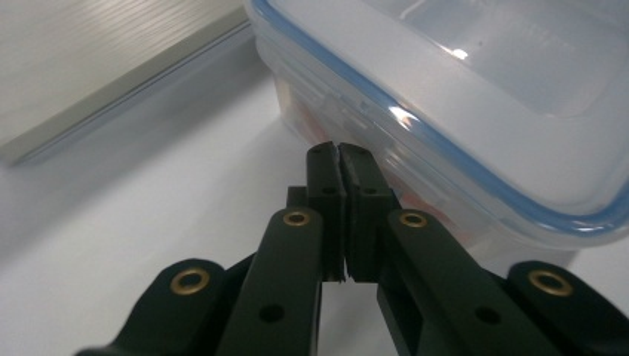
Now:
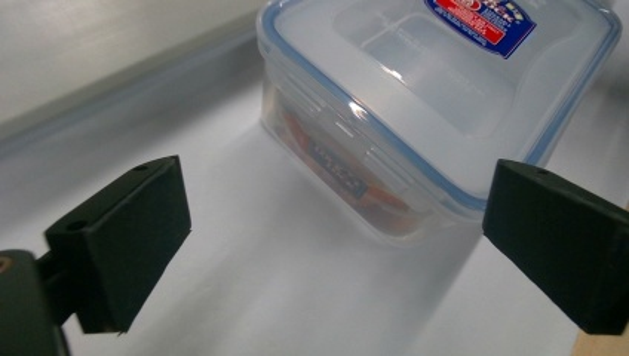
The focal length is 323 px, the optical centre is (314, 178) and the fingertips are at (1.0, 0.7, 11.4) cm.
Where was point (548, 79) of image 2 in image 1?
out of view
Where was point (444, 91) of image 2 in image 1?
[516, 56]
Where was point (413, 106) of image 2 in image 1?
[463, 83]
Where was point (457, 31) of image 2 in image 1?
out of view
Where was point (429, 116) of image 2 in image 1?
[487, 94]
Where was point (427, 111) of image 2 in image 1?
[486, 89]
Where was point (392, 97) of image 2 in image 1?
[433, 75]
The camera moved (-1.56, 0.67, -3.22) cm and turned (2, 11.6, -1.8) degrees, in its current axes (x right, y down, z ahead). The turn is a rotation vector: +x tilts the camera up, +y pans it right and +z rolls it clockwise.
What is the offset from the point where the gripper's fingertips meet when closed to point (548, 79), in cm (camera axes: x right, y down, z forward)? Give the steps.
Match in image 1: out of view, so can't triangulate
Depth ≈ 14.6 cm
Right of the camera = (x - centre x) * depth / focal length = (548 - 314) * 14.6 / 323 = 10.6 cm
Down from the camera = (y - centre y) * depth / focal length = (79 - 178) * 14.6 / 323 = -4.5 cm
Offset = (right, down, depth) - fingertips = (10.6, -4.5, 14.6) - (1.0, 0.7, 11.4) = (9.6, -5.2, 3.2) cm
If I closed now, would that point be between the fingertips? no
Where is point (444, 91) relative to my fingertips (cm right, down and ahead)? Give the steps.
Match in image 1: (516, 56)
Lens distortion: small, but the point shifts too little to triangulate reliably
Depth ≈ 12.9 cm
Right of the camera = (x - centre x) * depth / focal length = (444 - 314) * 12.9 / 323 = 5.2 cm
Down from the camera = (y - centre y) * depth / focal length = (91 - 178) * 12.9 / 323 = -3.5 cm
Offset = (right, down, depth) - fingertips = (5.2, -3.5, 12.9) - (1.0, 0.7, 11.4) = (4.2, -4.2, 1.5) cm
If I closed now, would that point be between the fingertips? no
